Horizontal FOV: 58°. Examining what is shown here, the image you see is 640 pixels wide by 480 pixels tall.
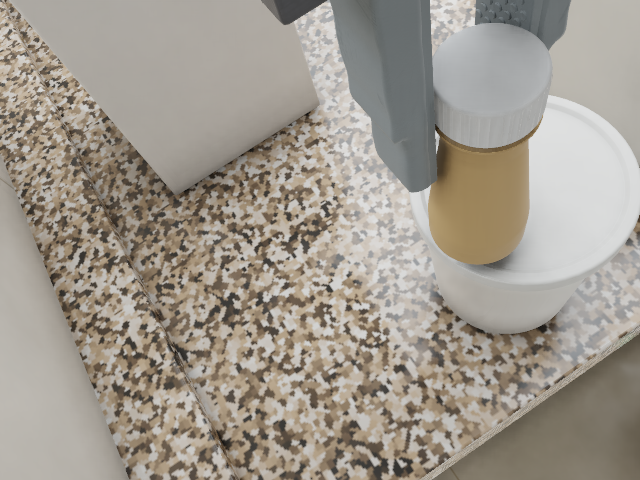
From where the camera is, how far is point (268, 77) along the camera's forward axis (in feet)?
1.286

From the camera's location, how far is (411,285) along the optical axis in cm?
36.7

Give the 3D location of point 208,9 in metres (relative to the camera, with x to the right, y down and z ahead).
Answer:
(-0.063, -0.131, 0.328)

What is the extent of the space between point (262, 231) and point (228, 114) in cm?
8.4

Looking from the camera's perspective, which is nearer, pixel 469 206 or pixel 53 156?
pixel 469 206

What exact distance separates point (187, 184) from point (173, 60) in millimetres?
110

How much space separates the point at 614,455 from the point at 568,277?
41.43 inches

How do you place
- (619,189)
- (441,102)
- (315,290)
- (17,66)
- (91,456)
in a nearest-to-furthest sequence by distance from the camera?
(441,102), (619,189), (91,456), (315,290), (17,66)

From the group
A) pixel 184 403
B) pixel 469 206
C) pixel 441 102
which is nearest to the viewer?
pixel 441 102

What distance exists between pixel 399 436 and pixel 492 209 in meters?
0.176

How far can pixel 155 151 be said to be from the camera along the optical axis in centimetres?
38.8

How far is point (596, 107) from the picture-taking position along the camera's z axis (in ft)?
1.097

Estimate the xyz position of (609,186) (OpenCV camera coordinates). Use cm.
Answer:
(12.7, -2.3, 25.4)

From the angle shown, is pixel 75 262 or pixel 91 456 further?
pixel 75 262

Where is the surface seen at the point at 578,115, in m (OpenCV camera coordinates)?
(0.121, -0.058, 0.271)

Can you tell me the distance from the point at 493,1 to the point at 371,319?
226 mm

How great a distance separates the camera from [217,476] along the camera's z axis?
1.084ft

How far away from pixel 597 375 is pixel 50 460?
1137mm

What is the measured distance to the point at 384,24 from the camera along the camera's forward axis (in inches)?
5.16

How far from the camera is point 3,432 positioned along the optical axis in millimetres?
257

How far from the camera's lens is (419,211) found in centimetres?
26.5

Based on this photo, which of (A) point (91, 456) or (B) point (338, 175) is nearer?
(A) point (91, 456)

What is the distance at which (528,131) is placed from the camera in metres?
0.168
